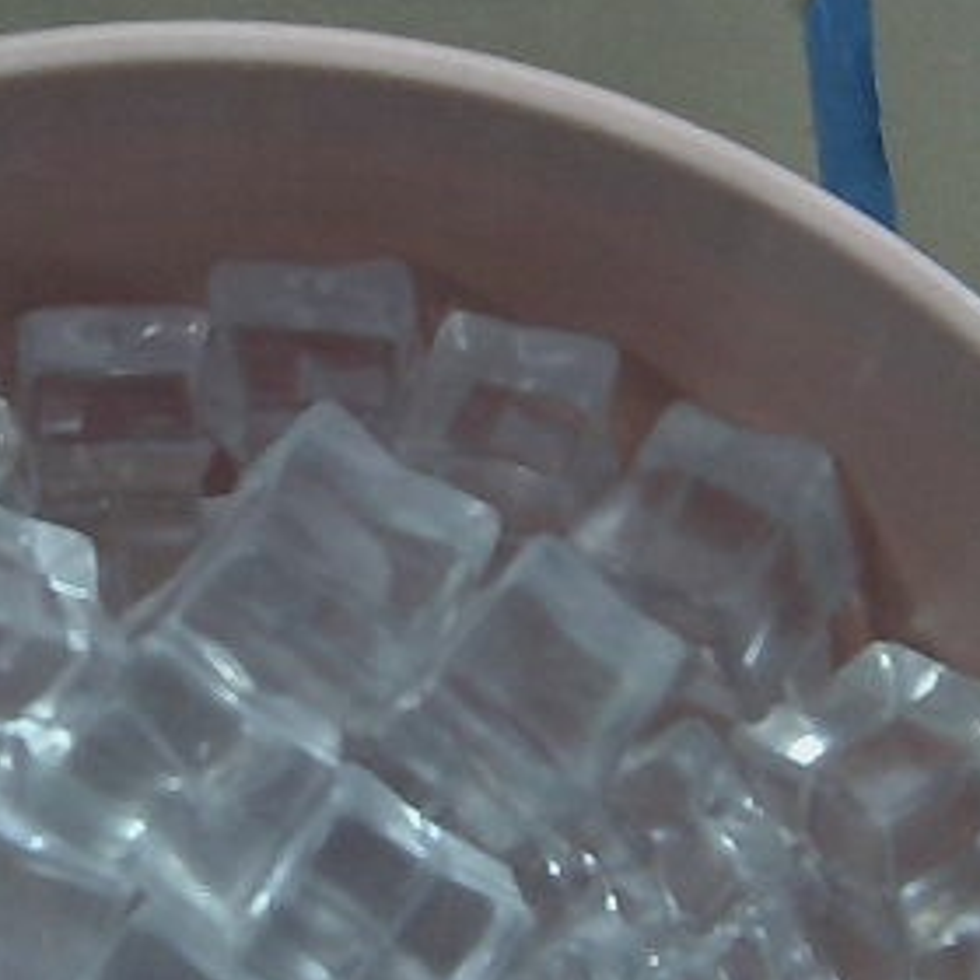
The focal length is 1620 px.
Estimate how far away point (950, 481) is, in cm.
15.1
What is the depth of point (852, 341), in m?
0.145
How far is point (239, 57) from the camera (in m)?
0.134
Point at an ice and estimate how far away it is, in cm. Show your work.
Position in the image: (302, 330)
Endpoints: (204, 362), (411, 362)
Size in the image = 411 - 204 = 207 px
Real size ≈ 2.3 cm
Depth = focal length * real size / size in the image = 1620 * 2.3 / 207 = 18.0 cm
